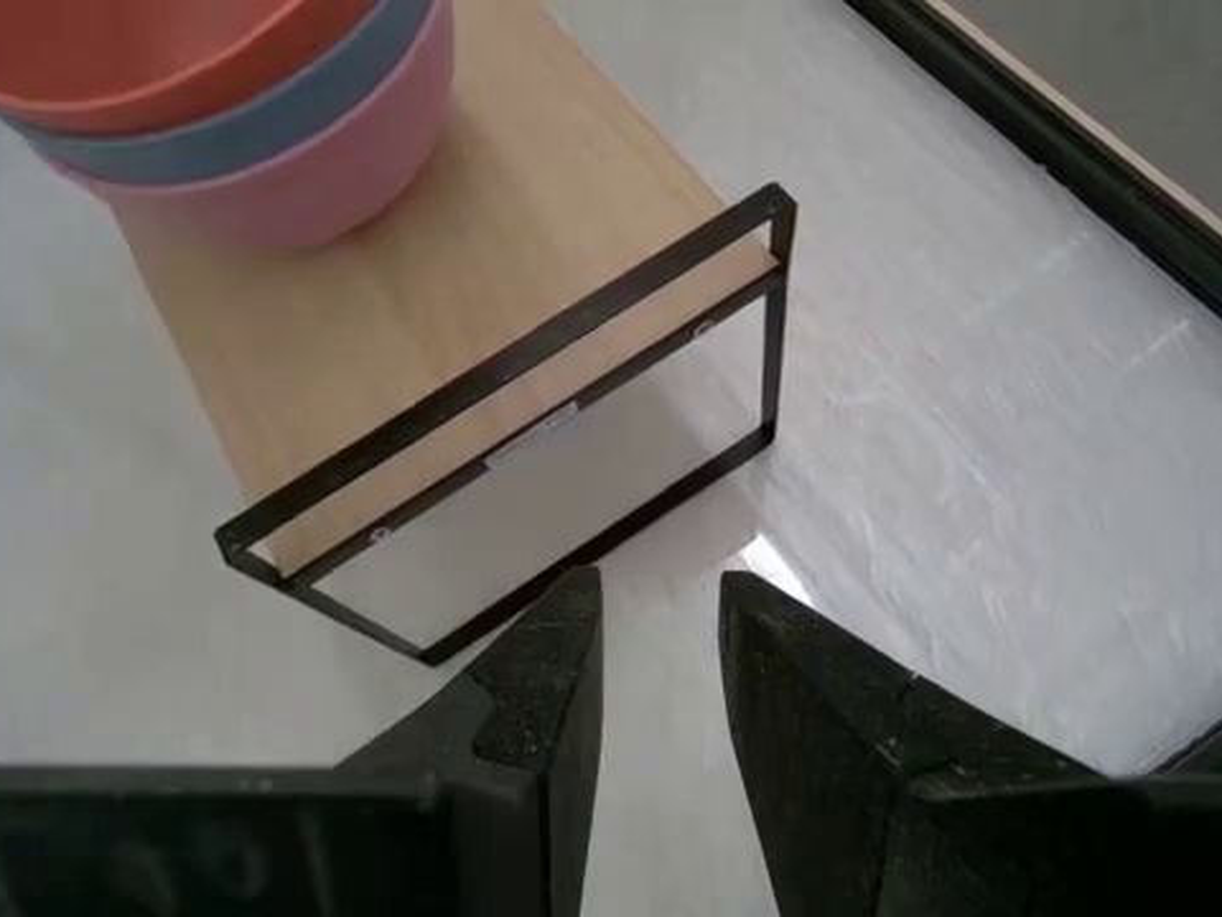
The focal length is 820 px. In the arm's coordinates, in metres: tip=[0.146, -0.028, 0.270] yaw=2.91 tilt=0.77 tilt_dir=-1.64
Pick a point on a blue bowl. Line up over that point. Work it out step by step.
Blue bowl: pixel (212, 149)
Going straight down, the gripper lands at: (716, 741)
Error right in the image ≈ -0.137 m
Error up in the image ≈ 0.154 m
Image right, in the arm's axes = (cos(yaw), sin(yaw)) = (cos(2.91), sin(2.91)) = (-0.973, 0.230)
Image up, in the arm's axes = (-sin(yaw), cos(yaw)) = (-0.230, -0.973)
Move = error right * image right + error up * image up = -0.137 * (-0.973, 0.230) + 0.154 * (-0.230, -0.973) = (0.098, -0.181) m
New position = tip + move = (0.146, -0.028) + (0.098, -0.181) = (0.244, -0.209) m
Distance to move = sqrt(0.098^2 + (-0.181)^2) = 0.206 m
Lined up already (within 0.02 m)? 0.206 >= 0.02, so no
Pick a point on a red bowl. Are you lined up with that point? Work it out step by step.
Red bowl: pixel (82, 64)
Going straight down, the gripper lands at: (716, 741)
Error right in the image ≈ -0.223 m
Error up in the image ≈ 0.230 m
Image right, in the arm's axes = (cos(yaw), sin(yaw)) = (cos(2.91), sin(2.91)) = (-0.973, 0.230)
Image up, in the arm's axes = (-sin(yaw), cos(yaw)) = (-0.230, -0.973)
Move = error right * image right + error up * image up = -0.223 * (-0.973, 0.230) + 0.230 * (-0.230, -0.973) = (0.164, -0.275) m
New position = tip + move = (0.146, -0.028) + (0.164, -0.275) = (0.310, -0.303) m
Distance to move = sqrt(0.164^2 + (-0.275)^2) = 0.320 m
Lined up (within 0.02 m)? 0.320 >= 0.02, so no
